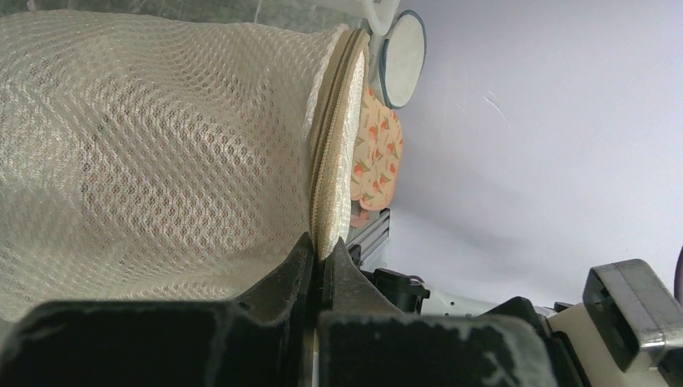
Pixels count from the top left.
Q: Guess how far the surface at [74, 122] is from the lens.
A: About 5.6 in.
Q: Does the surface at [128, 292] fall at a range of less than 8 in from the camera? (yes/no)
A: Yes.
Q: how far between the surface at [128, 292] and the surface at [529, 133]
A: About 27.8 in.
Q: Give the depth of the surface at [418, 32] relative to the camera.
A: About 25.5 in.
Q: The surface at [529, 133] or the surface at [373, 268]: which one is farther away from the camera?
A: The surface at [373, 268].
